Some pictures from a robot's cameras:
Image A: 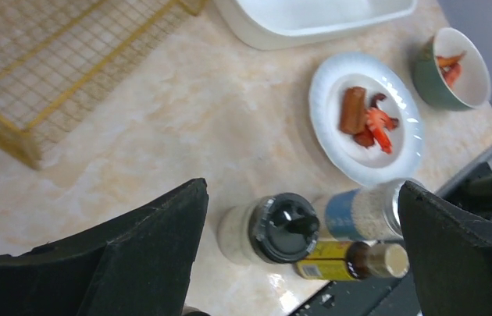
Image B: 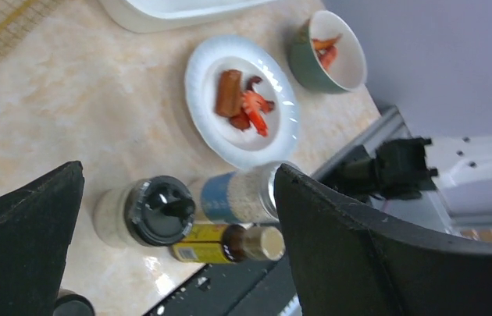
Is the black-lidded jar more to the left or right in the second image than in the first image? Left.
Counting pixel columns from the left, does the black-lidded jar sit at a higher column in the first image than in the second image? Yes.
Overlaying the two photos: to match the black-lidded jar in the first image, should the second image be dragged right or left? Right.
